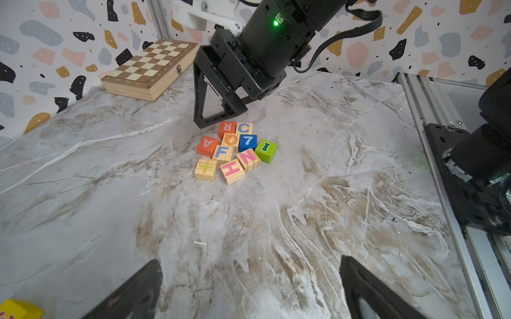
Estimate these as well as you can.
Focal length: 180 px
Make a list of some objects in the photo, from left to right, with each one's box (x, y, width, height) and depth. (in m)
- wooden chessboard box: [101, 39, 98, 63], 0.404 m
- wooden letter block: [195, 158, 22, 23], 0.274 m
- wooden letter block: [197, 136, 23, 22], 0.301 m
- wooden letter block: [213, 145, 21, 20], 0.293 m
- wooden letter block: [220, 159, 25, 26], 0.273 m
- wooden letter block: [221, 133, 18, 20], 0.311 m
- wooden letter block: [237, 148, 24, 25], 0.286 m
- blue number block: [239, 134, 19, 19], 0.309 m
- green letter block: [255, 139, 22, 24], 0.293 m

